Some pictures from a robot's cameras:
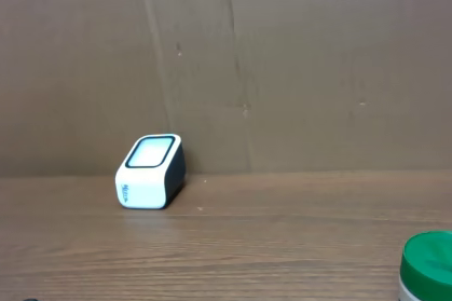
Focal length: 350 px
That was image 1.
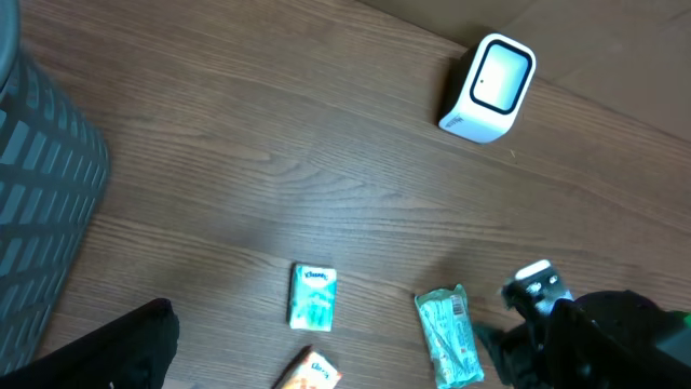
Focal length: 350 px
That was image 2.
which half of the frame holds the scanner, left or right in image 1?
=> left
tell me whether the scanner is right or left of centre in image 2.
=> right
